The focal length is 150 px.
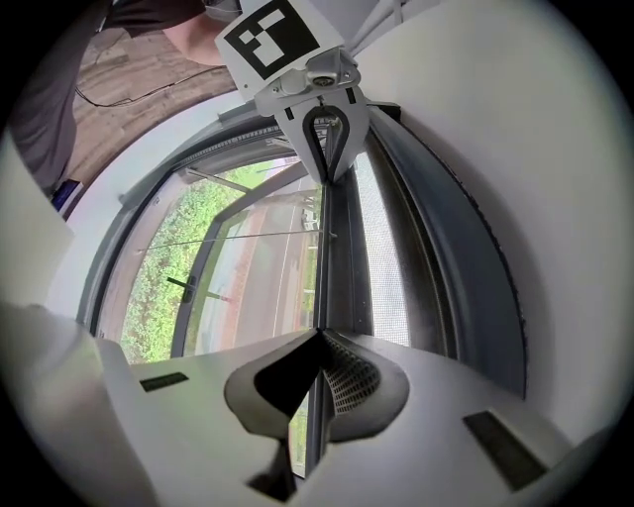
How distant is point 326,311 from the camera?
0.406ft

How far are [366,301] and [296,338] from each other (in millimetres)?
65

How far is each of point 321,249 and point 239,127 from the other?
0.495 m

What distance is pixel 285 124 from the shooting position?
121 mm

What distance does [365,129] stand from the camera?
0.119m

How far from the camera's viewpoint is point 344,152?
139mm

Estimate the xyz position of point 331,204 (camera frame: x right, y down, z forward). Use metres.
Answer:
(0.014, -0.059, 0.166)

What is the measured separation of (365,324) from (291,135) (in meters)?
0.196

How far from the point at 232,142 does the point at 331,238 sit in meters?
0.494

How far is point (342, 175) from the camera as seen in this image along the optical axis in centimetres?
16.8

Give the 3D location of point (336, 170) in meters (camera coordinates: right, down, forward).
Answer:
(0.020, -0.097, 0.156)

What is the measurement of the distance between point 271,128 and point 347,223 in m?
0.410

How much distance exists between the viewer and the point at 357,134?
0.407 ft

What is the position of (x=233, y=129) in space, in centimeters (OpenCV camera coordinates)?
(-26.4, -39.3, 34.1)

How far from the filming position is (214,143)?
363mm

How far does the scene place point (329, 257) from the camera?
14.3 centimetres

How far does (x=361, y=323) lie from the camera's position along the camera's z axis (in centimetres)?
11.5
